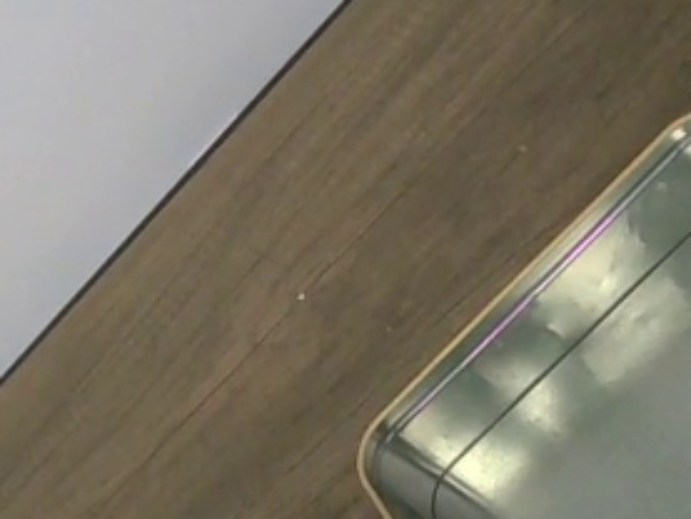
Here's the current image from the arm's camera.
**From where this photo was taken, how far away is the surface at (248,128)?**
62.9 centimetres

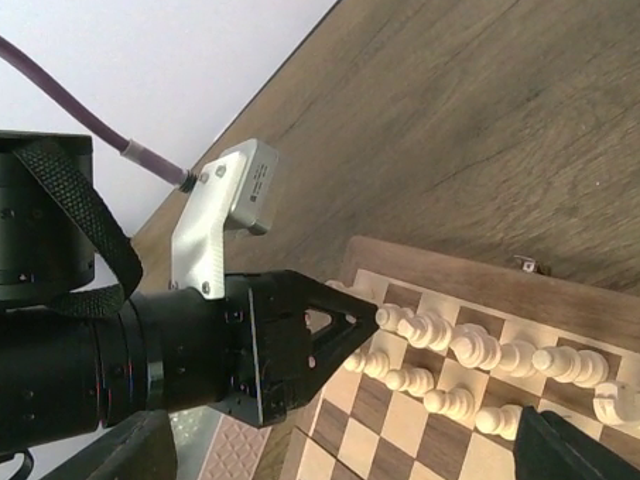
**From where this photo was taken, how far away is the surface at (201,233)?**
25.9 centimetres

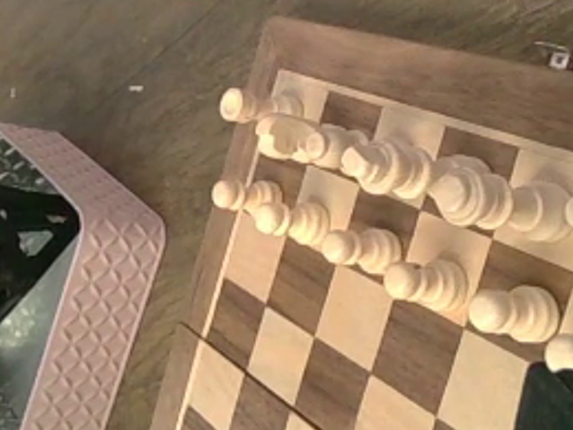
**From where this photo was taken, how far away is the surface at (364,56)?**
32.5 centimetres

